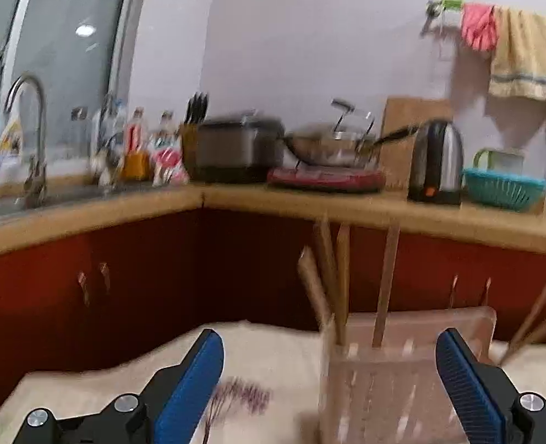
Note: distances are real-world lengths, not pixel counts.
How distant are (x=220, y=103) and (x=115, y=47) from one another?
1.961 feet

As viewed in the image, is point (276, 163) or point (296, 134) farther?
point (276, 163)

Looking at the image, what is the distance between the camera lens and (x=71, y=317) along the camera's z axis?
0.595 meters

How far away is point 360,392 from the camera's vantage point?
0.822 feet

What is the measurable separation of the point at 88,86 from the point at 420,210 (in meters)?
1.392

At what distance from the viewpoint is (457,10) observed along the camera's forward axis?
36.45 inches

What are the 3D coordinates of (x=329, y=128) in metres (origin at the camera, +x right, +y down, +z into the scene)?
(0.154, -0.266, 0.926)

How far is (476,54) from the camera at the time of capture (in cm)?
97.7

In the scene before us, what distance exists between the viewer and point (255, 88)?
4.829 ft

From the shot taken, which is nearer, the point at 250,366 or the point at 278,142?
the point at 250,366

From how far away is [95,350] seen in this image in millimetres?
644

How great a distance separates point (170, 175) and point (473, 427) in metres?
1.143

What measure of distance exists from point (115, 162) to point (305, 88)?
0.805m

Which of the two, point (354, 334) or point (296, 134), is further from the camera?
point (296, 134)

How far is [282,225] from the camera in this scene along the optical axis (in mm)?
831

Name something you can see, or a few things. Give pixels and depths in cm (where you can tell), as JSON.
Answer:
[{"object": "red-fronted kitchen counter", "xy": [441, 217], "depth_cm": 63.7}, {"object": "teal basket", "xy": [504, 189], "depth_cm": 78.3}, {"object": "kettle", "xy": [435, 162], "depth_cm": 75.3}, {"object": "sink", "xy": [0, 211]}, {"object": "pale perforated utensil holder", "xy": [388, 388], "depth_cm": 24.8}]

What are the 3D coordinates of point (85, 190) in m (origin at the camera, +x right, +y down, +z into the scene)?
(-0.594, -0.107, 0.948)

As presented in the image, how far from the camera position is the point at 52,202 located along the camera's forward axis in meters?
0.706
